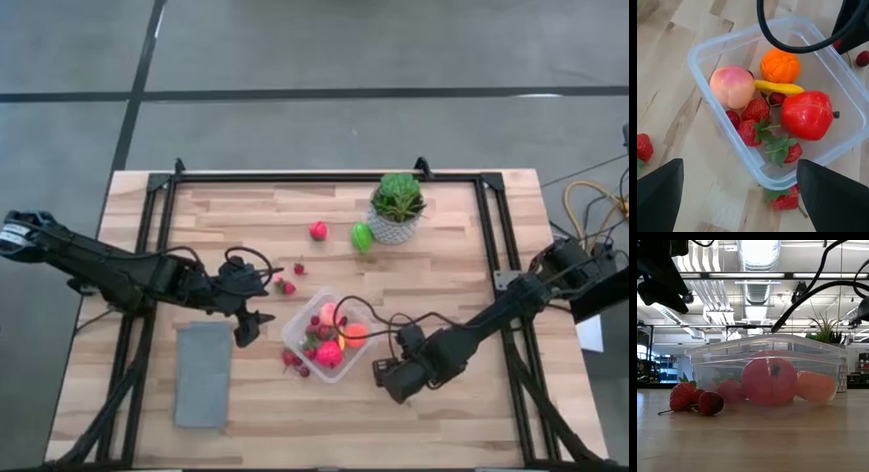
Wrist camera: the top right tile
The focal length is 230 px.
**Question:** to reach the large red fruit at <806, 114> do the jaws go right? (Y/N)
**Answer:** Y

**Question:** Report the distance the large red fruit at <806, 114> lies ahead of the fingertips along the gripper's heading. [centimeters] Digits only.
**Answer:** 14.9

